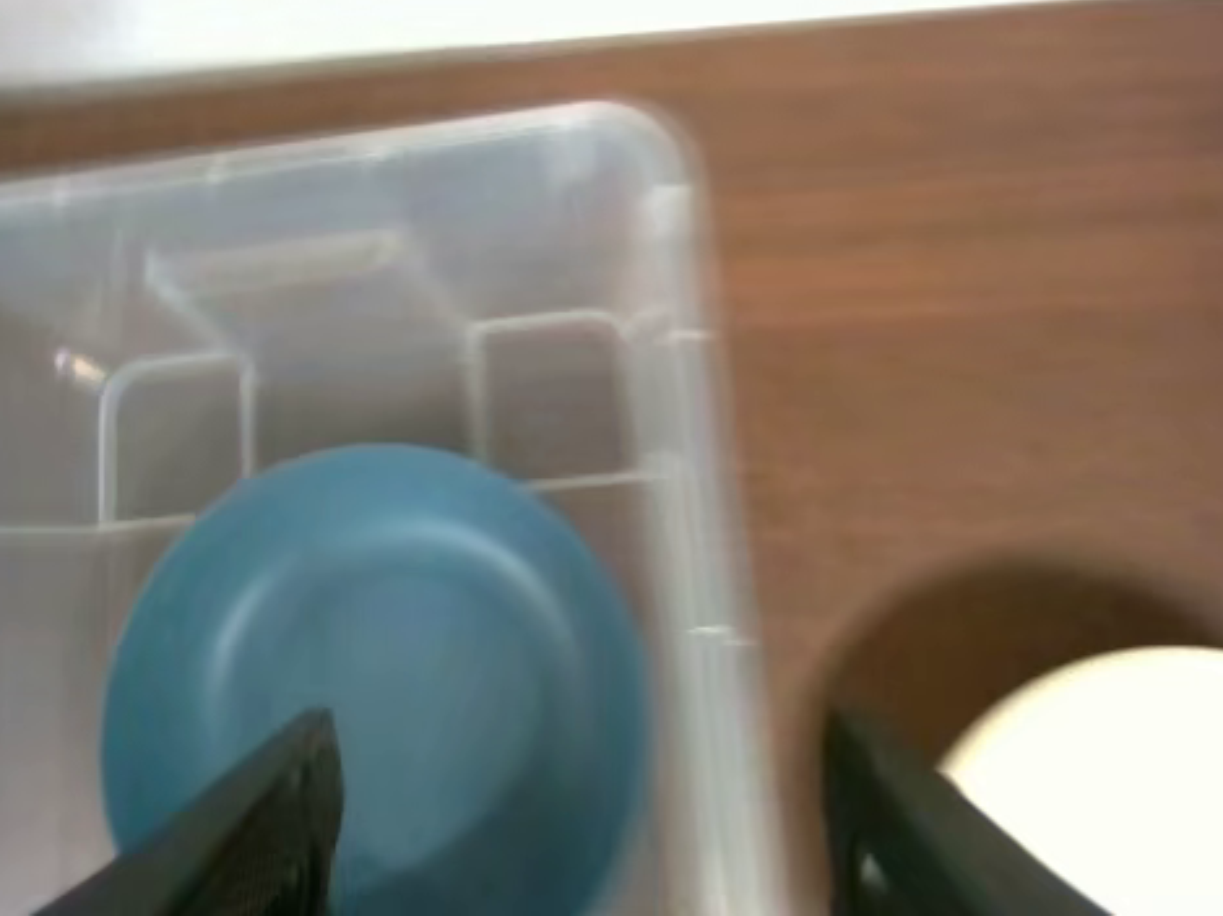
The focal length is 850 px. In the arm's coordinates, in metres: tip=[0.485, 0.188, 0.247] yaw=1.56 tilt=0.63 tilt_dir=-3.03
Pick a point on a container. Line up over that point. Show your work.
Container: pixel (92, 339)
Going straight down, the gripper lands at: (618, 659)
Offset right in the image ≈ -0.227 m
Offset up in the image ≈ 0.132 m
Image right, in the arm's axes = (cos(yaw), sin(yaw)) = (cos(1.56), sin(1.56)) = (0.011, 1.000)
Image up, in the arm's axes = (-sin(yaw), cos(yaw)) = (-1.000, 0.011)
Move = offset right * image right + offset up * image up = -0.227 * (0.011, 1.000) + 0.132 * (-1.000, 0.011) = (-0.134, -0.226) m
New position = tip + move = (0.485, 0.188) + (-0.134, -0.226) = (0.351, -0.038) m
Length of the move = sqrt((-0.134)^2 + (-0.226)^2) = 0.263 m
Lined up to begin with (within 0.02 m)? 0.263 >= 0.02, so no
